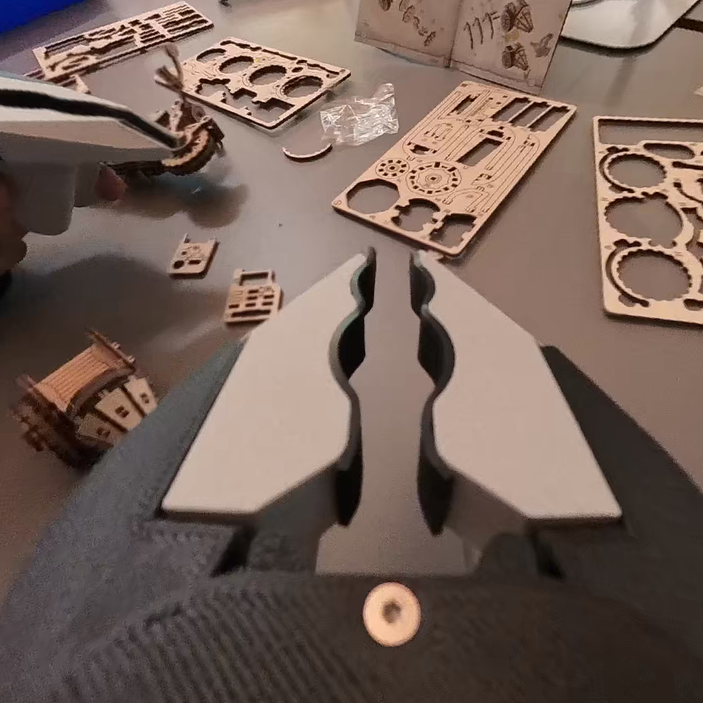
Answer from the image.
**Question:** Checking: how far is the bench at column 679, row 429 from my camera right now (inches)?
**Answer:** 7.0 inches.

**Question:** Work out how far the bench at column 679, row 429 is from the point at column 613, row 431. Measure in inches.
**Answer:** 5.4 inches.

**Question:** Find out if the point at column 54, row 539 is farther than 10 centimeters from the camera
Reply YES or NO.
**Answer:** NO.

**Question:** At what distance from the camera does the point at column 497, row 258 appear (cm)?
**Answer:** 23.8 centimeters.

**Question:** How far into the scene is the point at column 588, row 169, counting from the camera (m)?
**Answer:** 0.260 meters.

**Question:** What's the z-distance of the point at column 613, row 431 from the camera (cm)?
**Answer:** 7.4 centimeters.

